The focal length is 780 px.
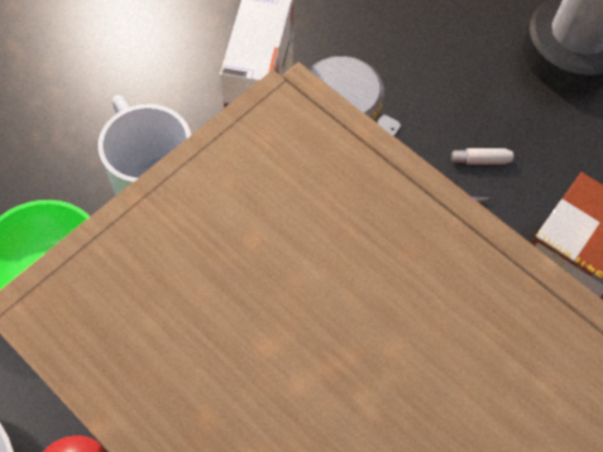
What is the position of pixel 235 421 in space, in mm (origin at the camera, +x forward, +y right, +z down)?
(336, -28, 84)

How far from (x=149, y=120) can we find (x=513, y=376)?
420mm

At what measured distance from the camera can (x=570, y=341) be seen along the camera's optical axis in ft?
1.168

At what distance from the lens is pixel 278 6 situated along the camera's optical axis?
592mm

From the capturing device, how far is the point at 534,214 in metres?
0.710

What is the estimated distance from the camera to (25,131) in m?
0.735

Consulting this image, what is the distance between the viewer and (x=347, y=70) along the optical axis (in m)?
0.625

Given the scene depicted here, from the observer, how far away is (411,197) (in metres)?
0.388

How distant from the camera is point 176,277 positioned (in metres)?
0.366

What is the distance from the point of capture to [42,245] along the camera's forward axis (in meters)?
0.679

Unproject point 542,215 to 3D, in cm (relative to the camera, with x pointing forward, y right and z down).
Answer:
(70.9, 22.1, -1.0)

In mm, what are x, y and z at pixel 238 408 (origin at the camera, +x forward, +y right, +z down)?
(339, -27, 79)

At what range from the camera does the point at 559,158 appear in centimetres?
73.7
